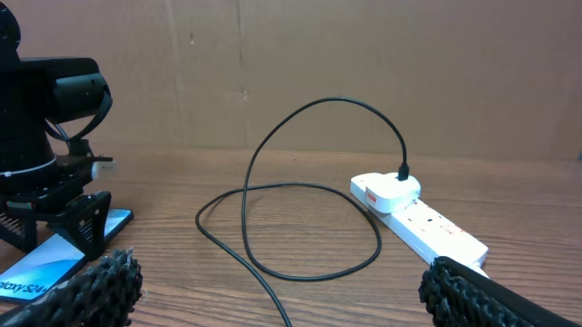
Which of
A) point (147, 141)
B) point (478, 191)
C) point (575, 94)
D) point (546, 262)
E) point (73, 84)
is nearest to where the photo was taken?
point (73, 84)

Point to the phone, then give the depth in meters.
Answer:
(41, 267), 0.331 meters

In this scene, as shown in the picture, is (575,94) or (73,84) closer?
(73,84)

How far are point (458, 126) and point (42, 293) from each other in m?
0.684

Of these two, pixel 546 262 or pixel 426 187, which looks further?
pixel 426 187

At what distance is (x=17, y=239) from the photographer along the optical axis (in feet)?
1.137

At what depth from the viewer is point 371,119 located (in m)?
0.596

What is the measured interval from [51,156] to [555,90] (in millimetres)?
776

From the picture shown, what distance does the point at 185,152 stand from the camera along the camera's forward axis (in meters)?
0.641

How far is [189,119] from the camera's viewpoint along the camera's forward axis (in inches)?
25.39

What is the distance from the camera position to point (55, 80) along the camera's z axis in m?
0.285

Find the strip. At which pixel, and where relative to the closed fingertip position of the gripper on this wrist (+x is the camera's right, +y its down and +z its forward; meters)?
(427, 228), offset (0.169, 0.045, 0.260)

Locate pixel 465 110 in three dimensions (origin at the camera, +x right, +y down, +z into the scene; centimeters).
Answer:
(34.1, -10.0, 56.5)

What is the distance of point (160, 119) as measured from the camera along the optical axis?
65.4 centimetres

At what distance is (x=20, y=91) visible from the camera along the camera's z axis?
273 mm

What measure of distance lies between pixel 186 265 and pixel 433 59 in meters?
0.527

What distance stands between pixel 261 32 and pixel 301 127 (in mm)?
201

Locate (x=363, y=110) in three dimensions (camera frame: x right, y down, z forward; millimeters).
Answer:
(150, -104, 590)

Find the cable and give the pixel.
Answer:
[275,185]

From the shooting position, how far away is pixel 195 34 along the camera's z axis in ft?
1.862
